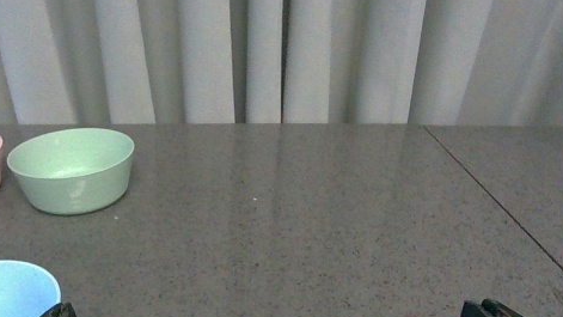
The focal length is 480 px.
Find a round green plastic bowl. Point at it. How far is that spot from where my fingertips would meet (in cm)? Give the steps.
Where the fingertips would meet: at (254, 312), depth ~ 10.0 cm
Round green plastic bowl: at (95, 175), depth ~ 40.6 cm
Ahead = object depth - fingertip depth = 40.6 - 10.0 = 30.6 cm
Right of the fingertips ~ -11.2 cm
Down from the fingertips ~ -4.8 cm
Straight-line distance = sqrt(ahead**2 + right**2 + down**2) = sqrt(30.6**2 + (-11.2)**2 + (-4.8)**2) = 32.9 cm
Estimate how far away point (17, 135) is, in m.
0.608
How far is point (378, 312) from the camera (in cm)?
31.7
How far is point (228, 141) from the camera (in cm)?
57.1
